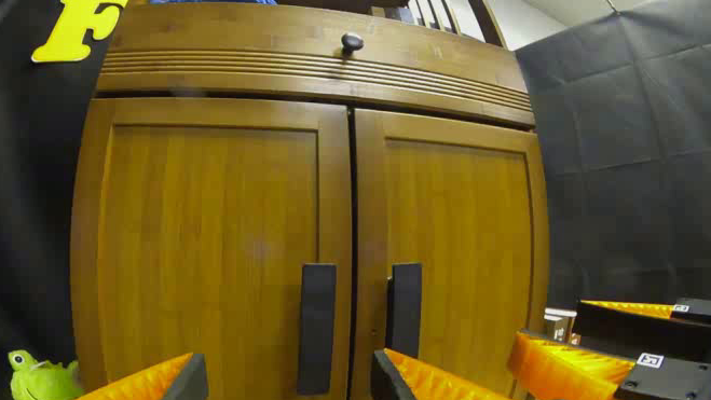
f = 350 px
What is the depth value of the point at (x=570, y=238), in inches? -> 41.7 in
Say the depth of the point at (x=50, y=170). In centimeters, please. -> 56.0 cm
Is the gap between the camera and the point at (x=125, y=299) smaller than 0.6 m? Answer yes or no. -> yes
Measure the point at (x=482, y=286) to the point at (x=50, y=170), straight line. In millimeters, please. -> 888 mm
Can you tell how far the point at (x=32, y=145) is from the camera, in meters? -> 0.537 m
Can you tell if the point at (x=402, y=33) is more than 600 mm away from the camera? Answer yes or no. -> no
